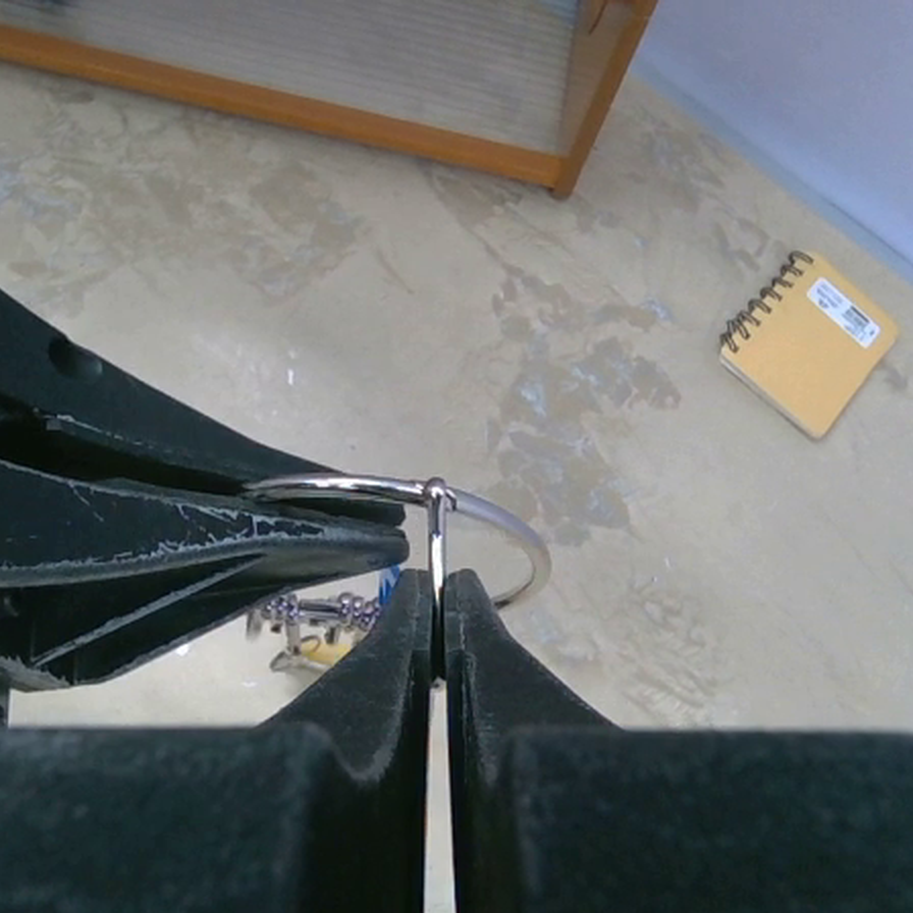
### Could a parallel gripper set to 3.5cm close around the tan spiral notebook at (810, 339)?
No

